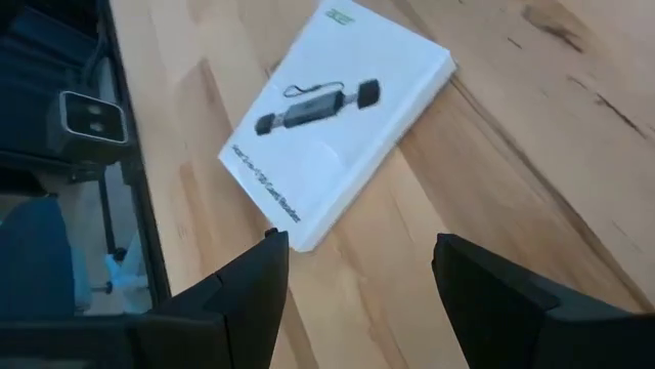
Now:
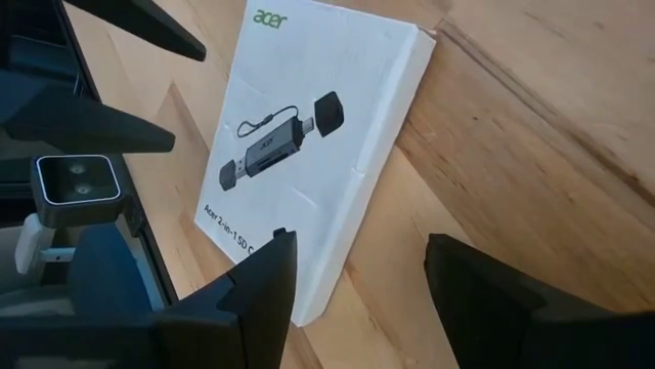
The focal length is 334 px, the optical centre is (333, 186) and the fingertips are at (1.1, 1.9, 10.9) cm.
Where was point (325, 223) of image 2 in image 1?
[340, 175]
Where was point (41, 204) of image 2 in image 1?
[56, 128]
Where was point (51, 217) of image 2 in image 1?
[62, 143]
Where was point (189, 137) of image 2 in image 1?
[210, 101]
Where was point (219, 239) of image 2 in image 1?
[239, 173]
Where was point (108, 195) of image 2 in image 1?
[117, 139]
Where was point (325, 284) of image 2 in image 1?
[322, 226]
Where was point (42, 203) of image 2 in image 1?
[58, 127]
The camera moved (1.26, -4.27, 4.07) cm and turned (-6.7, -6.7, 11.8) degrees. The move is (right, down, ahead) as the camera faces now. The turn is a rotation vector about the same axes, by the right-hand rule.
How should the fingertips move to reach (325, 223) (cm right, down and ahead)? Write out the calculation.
In image 1: (340, 175)
Lens distortion: small
With the camera's turn undone = (340, 175) rotated by (6.7, 6.7, -11.8) degrees = (373, 130)
Disparity in y = 130 - 223 = -93 px
Pixels from centre = 130 - 186 = -56 px
Depth = (focal length * move down - pixels from centre * move ahead) / disparity = (334 * (-4.27) - (-56) * 4.07) / (-93) = (-1426.18 - (-227.92)) / (-93) = -1198.26 / (-93) = 12.9 cm
Right of the camera = (x - centre x) * depth / focal length = (325 - 333) * 12.9 / 334 = -0.3 cm
Down from the camera = (y - centre y) * depth / focal length = (223 - 186) * 12.9 / 334 = 1.4 cm
From the fingertips = (right, down, depth) - fingertips = (-0.3, 1.4, 12.9) - (1.1, 1.9, 10.9) = (-1.4, -0.5, 2.0) cm
If I closed now, would that point be between the fingertips? no
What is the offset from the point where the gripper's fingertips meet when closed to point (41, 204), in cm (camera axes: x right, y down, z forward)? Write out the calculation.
In image 1: (56, 128)
Lens distortion: small
With the camera's turn undone = (56, 128) rotated by (6.7, 6.7, -11.8) degrees = (103, 145)
Disparity in x = 103 - 41 = 62 px
Pixels from centre = 103 - 333 = -230 px
Depth = (focal length * move right - pixels from centre * move ahead) / disparity = (334 * 1.26 - (-230) * 4.07) / 62 = (420.84 - (-936.1)) / 62 = 1356.94 / 62 = 21.9 cm
Right of the camera: about -19.4 cm
Down from the camera: about 1.2 cm
From the fingertips = (right, down, depth) - fingertips = (-19.4, 1.2, 21.9) - (1.1, 1.9, 10.9) = (-20.5, -0.7, 11.0) cm
If I closed now, would that point be between the fingertips? no
